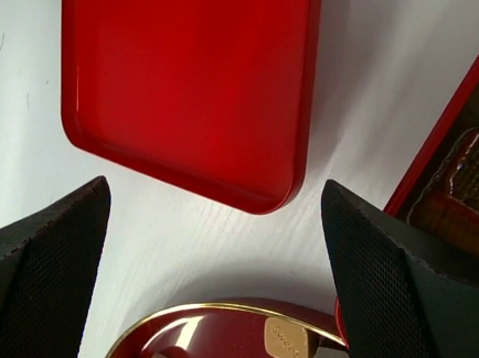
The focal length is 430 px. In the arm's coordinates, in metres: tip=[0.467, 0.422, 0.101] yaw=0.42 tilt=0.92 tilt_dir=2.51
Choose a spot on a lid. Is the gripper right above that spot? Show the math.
Lid: at (190, 21)
Where the gripper would land: (297, 161)
Offset right in the picture ≈ -0.062 m
Offset up in the picture ≈ 0.070 m
Picture right, in the arm's axes = (cos(yaw), sin(yaw)) = (cos(0.42), sin(0.42)) = (0.913, 0.408)
Picture up, in the arm's axes = (-sin(yaw), cos(yaw)) = (-0.408, 0.913)
Move = offset right * picture right + offset up * picture up = -0.062 * (0.913, 0.408) + 0.070 * (-0.408, 0.913) = (-0.085, 0.039) m
New position = tip + move = (0.467, 0.422) + (-0.085, 0.039) = (0.382, 0.461) m
Distance to move = sqrt((-0.085)^2 + 0.039^2) = 0.094 m
Lined up (within 0.02 m)? 0.094 >= 0.02, so no
